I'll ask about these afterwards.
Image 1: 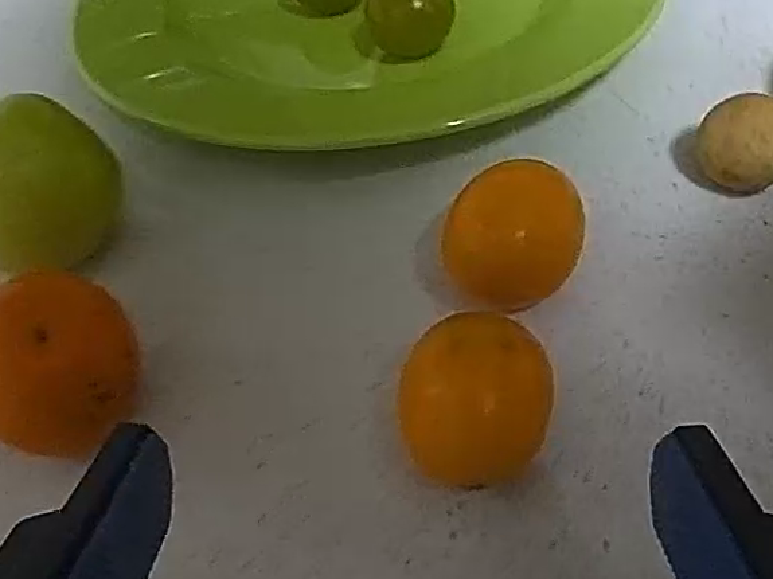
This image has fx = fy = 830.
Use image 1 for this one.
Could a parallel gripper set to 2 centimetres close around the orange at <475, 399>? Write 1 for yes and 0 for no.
0

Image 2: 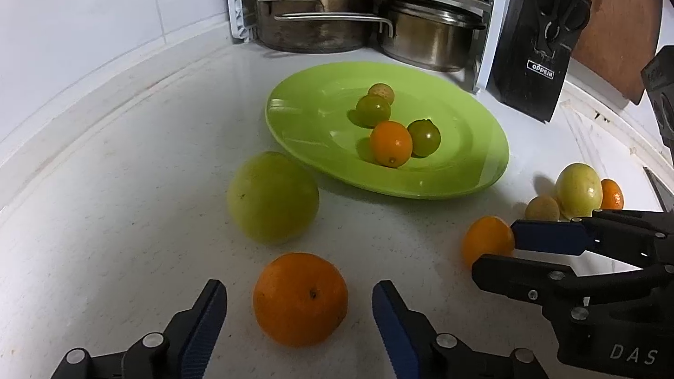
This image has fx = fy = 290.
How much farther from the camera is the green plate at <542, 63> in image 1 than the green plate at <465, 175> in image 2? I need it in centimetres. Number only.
6.5

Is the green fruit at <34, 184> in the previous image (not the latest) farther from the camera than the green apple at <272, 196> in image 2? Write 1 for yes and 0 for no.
1

